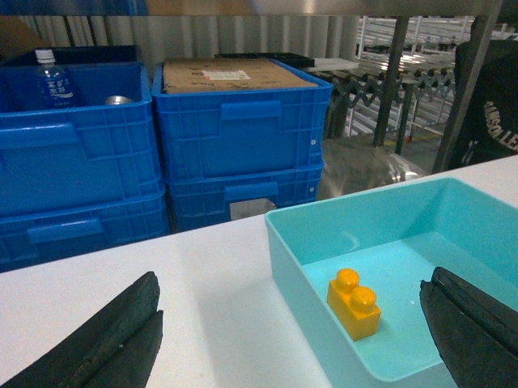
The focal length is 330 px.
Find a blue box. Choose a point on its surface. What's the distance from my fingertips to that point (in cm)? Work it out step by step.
Where the fingertips would meet: at (294, 276), depth ≈ 10.0 cm
Blue box: at (218, 133), depth ≈ 57.1 cm
Forward = object depth − fingertip depth = 57.1 − 10.0 = 47.1 cm
Right of the fingertips ≈ -9.1 cm
Down from the fingertips ≈ -14.3 cm
Total distance = √(forward² + right² + down²) = √(47.1² + (-9.1)² + (-14.3)²) = 50.1 cm
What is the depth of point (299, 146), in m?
0.63
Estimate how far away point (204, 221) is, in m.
0.65
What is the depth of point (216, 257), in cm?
49.1
